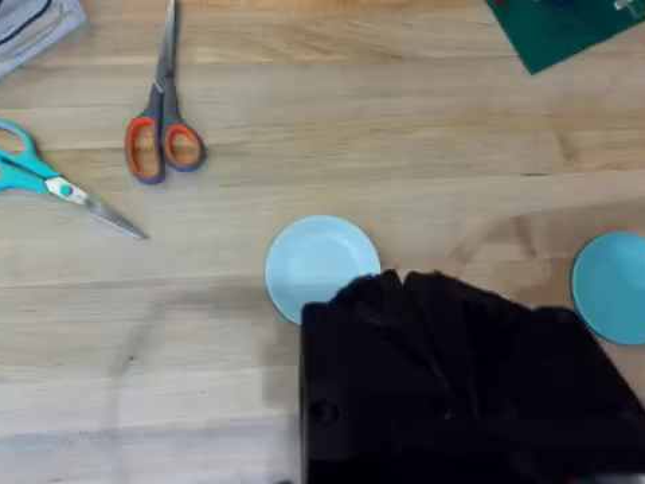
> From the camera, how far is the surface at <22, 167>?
The surface at <22, 167> sits about 18.5 in away.
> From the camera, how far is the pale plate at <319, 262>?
The pale plate at <319, 262> sits about 19.3 in away.
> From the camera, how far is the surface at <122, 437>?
The surface at <122, 437> sits about 17.6 in away.
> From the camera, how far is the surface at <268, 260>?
The surface at <268, 260> sits about 19.1 in away.
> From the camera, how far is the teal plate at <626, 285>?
The teal plate at <626, 285> sits about 20.7 in away.
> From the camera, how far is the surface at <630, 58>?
The surface at <630, 58> sits about 22.8 in away.
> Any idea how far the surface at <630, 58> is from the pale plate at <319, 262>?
Roughly 16.8 in in a straight line.
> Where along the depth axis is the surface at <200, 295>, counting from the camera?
Depth: 18.8 in.
